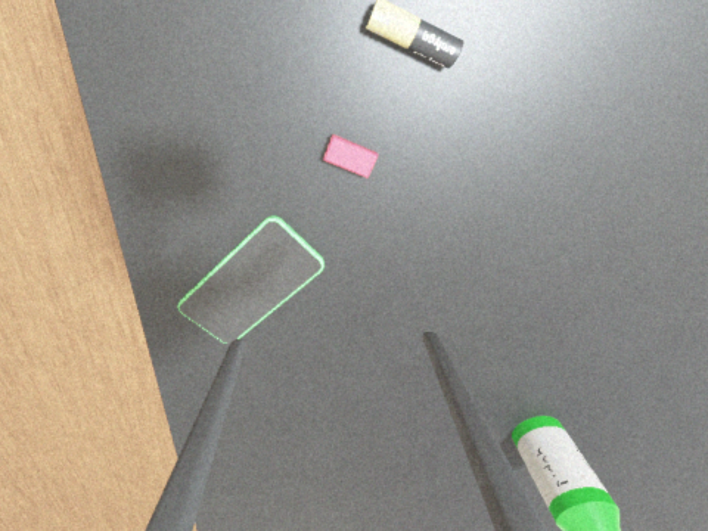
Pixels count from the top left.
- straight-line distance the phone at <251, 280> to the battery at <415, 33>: 23.7 cm.
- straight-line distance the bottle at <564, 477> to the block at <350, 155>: 41.5 cm.
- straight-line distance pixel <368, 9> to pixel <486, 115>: 11.7 cm.
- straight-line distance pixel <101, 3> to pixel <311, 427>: 46.4 cm.
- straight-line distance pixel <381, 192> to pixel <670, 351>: 38.7 cm.
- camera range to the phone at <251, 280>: 32.1 cm.
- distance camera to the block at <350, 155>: 26.9 cm.
